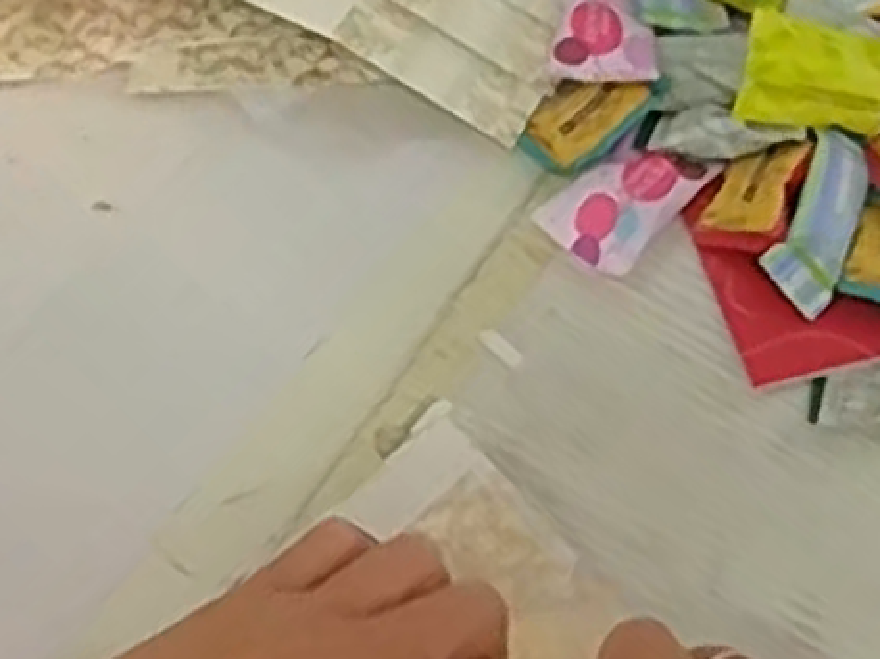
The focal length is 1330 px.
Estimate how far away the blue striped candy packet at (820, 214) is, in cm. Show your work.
Endpoints: (859, 142), (786, 299)
Actual size: about 5.7 cm
Apparent size = sqrt((859 - 786)^2 + (299 - 142)^2) = 173 px
Depth = focal length * actual size / apparent size = 1330 * 5.7 / 173 = 43.8 cm
